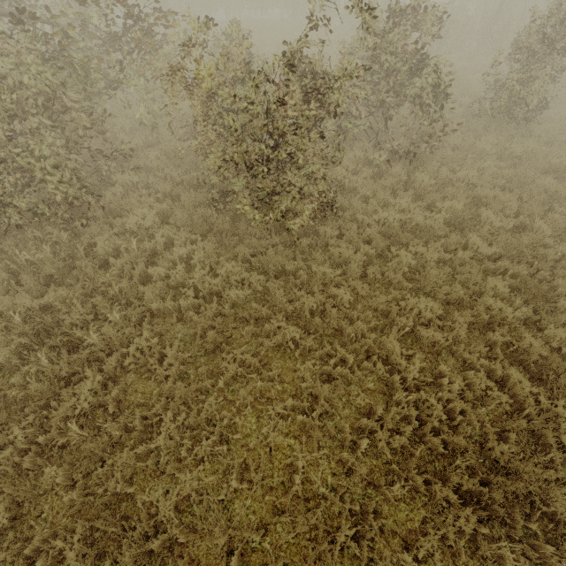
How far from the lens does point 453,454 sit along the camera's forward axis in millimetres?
4473

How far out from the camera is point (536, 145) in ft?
30.2

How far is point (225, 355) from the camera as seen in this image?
189 inches

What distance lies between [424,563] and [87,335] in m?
5.96

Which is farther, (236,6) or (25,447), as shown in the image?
(236,6)

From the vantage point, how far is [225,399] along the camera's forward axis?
190 inches

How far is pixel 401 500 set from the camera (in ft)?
13.5

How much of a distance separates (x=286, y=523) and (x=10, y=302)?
6.27 m

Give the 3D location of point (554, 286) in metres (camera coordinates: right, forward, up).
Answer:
(6.07, 6.32, -0.09)

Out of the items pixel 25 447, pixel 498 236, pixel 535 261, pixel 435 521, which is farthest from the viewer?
pixel 498 236

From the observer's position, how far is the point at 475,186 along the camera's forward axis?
870 centimetres

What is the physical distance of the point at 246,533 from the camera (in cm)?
352

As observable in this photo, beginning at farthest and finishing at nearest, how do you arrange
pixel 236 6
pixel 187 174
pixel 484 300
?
pixel 236 6
pixel 187 174
pixel 484 300

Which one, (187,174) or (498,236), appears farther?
(187,174)

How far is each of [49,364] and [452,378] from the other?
669 centimetres

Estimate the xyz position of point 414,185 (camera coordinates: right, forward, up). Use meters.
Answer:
(3.82, 8.23, 2.84)

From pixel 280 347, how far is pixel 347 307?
1.52 m

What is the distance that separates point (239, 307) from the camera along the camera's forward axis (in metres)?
5.90

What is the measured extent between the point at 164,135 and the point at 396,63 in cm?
691

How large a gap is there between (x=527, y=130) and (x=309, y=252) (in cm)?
1025

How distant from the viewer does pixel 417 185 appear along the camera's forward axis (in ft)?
26.9

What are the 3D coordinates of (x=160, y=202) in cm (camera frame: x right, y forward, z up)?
(-332, 768, 217)

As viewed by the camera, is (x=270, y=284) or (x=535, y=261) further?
(x=535, y=261)
